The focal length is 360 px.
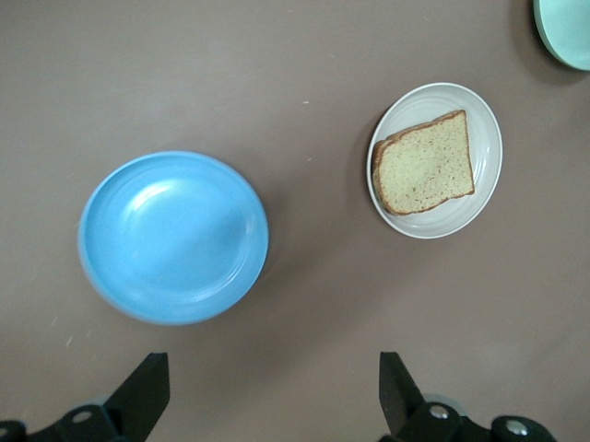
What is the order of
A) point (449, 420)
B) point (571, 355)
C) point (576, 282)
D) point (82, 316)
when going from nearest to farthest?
1. point (449, 420)
2. point (82, 316)
3. point (576, 282)
4. point (571, 355)

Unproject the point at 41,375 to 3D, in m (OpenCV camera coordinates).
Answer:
(-0.302, 0.177, 0.416)

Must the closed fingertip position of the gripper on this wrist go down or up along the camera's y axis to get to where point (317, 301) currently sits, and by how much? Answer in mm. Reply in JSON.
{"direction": "down", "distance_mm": 42}

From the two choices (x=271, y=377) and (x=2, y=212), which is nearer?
(x=2, y=212)

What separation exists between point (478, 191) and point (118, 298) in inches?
18.83

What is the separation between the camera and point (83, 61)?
13.98 inches

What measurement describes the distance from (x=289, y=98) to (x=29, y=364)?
43.1cm

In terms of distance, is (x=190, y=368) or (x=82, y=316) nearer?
(x=82, y=316)

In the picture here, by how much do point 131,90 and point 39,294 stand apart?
248 millimetres

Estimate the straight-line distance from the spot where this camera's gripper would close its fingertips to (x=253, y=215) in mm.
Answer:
266

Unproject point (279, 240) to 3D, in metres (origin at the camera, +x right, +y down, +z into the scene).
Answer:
(-0.023, 0.020, 0.451)

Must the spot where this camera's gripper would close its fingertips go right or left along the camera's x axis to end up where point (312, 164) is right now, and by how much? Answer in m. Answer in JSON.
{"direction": "right", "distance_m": 0.028}

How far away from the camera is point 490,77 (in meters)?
0.470

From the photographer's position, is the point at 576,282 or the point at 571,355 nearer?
the point at 576,282

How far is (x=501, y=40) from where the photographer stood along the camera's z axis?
46.3 cm

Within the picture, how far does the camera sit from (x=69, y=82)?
1.169 ft

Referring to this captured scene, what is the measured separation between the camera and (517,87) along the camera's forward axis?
483 millimetres

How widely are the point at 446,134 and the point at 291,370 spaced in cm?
37.8

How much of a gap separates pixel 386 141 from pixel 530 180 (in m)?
0.256

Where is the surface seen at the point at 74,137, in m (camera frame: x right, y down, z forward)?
(-0.233, -0.091, 0.369)

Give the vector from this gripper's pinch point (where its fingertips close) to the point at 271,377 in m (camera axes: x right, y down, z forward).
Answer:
(-0.026, 0.149, 0.330)

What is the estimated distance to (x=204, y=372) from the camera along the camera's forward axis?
0.467 m

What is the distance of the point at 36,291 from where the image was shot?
39.4 cm

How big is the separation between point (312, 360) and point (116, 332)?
0.259 meters

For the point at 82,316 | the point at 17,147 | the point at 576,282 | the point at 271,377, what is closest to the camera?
the point at 17,147

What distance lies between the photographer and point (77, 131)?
0.368 meters

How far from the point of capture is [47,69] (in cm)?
35.0
